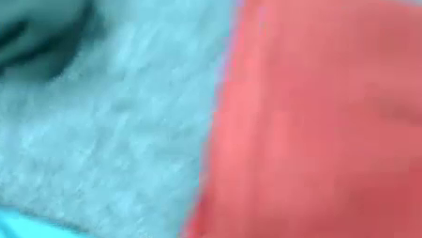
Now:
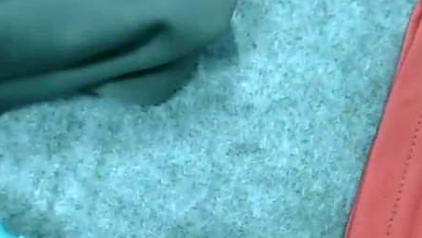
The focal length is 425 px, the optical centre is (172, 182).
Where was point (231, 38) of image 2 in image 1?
[101, 17]
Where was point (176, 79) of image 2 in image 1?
[59, 59]
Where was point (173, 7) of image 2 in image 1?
[28, 6]
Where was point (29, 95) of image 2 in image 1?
out of view
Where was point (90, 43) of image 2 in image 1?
out of view
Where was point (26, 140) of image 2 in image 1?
out of view
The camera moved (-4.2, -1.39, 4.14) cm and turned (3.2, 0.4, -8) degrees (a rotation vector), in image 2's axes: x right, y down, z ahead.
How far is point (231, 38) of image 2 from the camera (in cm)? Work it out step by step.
In image 1: (101, 17)
Lens distortion: small
Corrected for the turn = (101, 17) rotated by (-3.2, -0.4, 8) degrees = (121, 35)
Disparity in x = 121 - 231 = -110 px
Pixels from centre = 121 - 172 = -51 px
Depth = (focal length * move right - pixels from centre * move ahead) / disparity = (425 * (-4.2) - (-51) * 4.14) / (-110) = (-1785 - (-211.14)) / (-110) = -1573.86 / (-110) = 14.3 cm
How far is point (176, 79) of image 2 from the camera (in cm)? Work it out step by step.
In image 1: (59, 59)
Lens distortion: small
Corrected for the turn = (59, 59) rotated by (-3.2, -0.4, 8) degrees = (74, 70)
Disparity in x = 74 - 176 = -102 px
Pixels from centre = 74 - 172 = -98 px
Depth = (focal length * move right - pixels from centre * move ahead) / disparity = (425 * (-4.2) - (-98) * 4.14) / (-102) = (-1785 - (-405.72)) / (-102) = -1379.28 / (-102) = 13.5 cm
